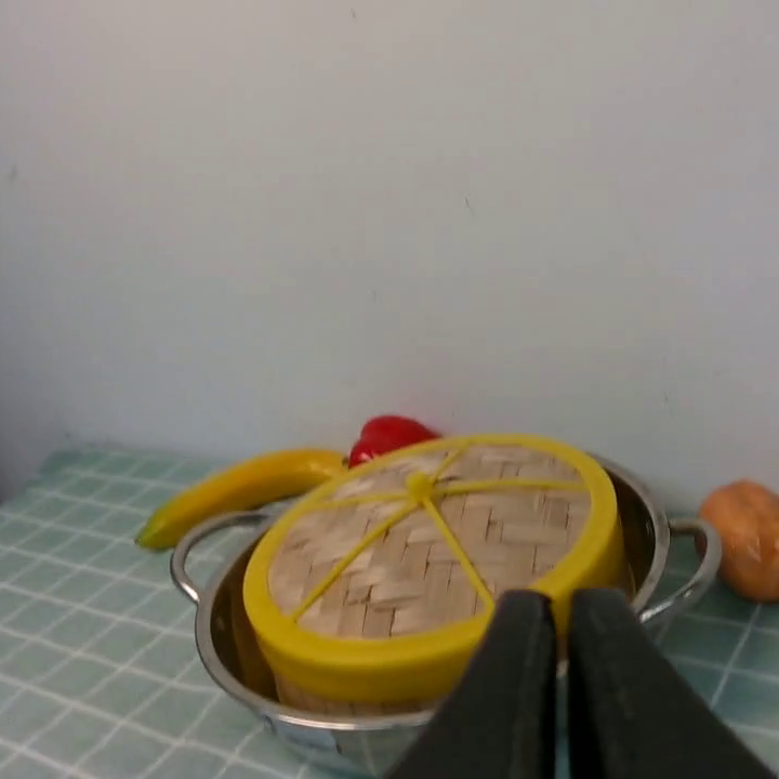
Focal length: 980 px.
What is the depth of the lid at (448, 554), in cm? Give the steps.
Actual size ≈ 21.8 cm
Edges: (266, 652), (604, 471)
Size in pixels = √((604 - 266)² + (652 - 471)²) = 383 px
Depth = focal length × actual size / size in pixels = 980 × 21.8 / 383 = 55.8 cm
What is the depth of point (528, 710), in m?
0.087
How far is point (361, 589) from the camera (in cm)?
52.9
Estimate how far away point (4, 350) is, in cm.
102.2
